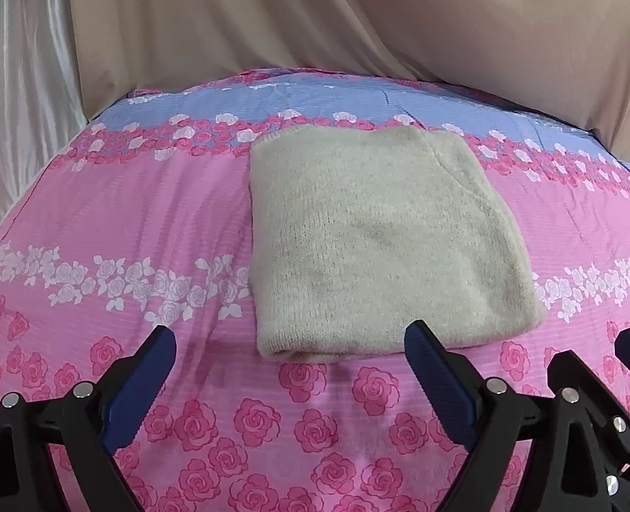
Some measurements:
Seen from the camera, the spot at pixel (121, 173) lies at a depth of 35 cm.
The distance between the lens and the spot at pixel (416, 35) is 46 cm.
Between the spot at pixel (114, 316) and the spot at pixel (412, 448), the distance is 27 cm.
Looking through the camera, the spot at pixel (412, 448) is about 18 cm away.
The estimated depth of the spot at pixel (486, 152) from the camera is 41 cm.
